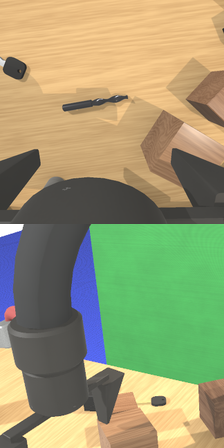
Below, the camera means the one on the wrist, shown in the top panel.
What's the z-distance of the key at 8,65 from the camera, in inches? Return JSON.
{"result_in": 6.2}

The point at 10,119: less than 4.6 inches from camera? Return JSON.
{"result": false}

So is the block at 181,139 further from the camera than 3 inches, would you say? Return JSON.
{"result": true}

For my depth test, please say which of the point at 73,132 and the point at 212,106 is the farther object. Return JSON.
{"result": "point at 73,132"}

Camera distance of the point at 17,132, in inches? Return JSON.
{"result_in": 7.0}

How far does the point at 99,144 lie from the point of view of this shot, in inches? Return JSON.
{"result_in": 7.0}

